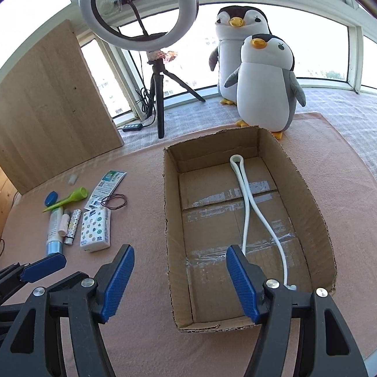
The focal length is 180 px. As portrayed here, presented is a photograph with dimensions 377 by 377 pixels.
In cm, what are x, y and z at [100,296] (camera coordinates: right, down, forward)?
(-3.9, 4.8, 6.2)

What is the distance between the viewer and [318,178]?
251 millimetres

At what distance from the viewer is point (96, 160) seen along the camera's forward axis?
45.4 centimetres

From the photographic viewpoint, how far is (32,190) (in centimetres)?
49.7

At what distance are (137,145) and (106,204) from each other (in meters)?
0.177

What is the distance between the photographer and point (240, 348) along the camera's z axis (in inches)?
5.48

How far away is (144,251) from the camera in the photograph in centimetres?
25.2

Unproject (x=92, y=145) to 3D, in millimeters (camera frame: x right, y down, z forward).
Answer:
(-268, -125, 440)

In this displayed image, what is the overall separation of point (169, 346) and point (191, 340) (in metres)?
0.031

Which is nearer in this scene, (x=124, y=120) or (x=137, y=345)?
(x=137, y=345)

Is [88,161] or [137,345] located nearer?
[137,345]

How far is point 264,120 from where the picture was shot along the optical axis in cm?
30.7

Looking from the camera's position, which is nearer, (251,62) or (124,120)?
(251,62)

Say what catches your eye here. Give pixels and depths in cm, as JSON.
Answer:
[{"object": "cardboard box", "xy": [173, 232], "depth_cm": 20.8}, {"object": "white massager", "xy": [246, 213], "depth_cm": 23.2}]

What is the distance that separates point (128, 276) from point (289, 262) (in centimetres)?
19.3

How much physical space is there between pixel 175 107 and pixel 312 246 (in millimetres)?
510

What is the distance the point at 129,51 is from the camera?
38.2 cm

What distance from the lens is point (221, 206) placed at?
0.263m
